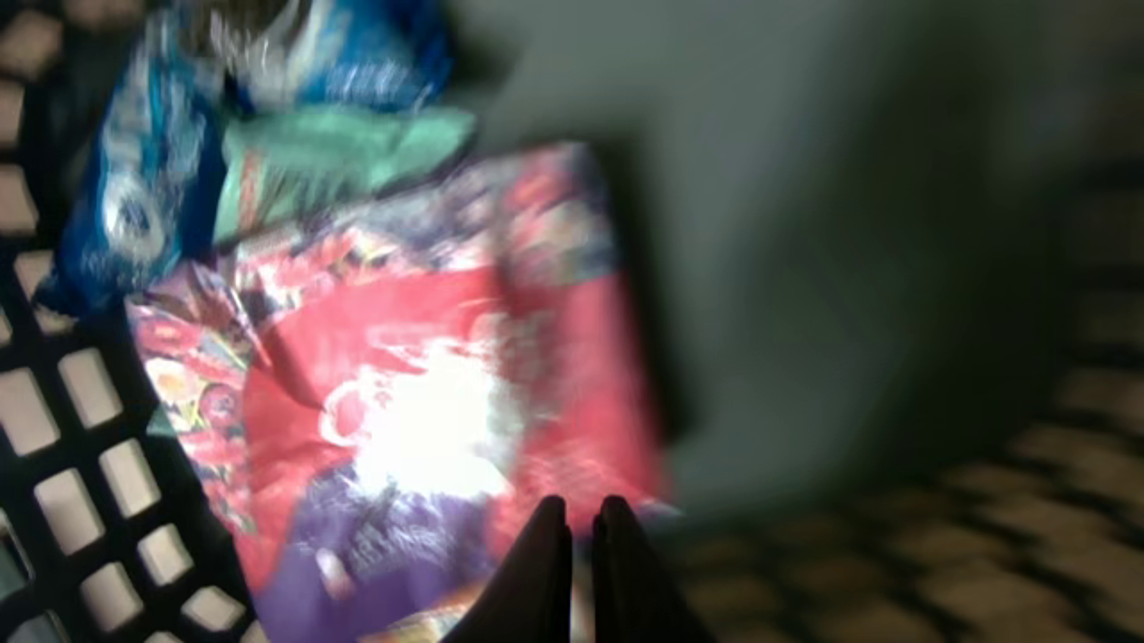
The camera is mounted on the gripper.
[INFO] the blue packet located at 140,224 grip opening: 3.9 cm
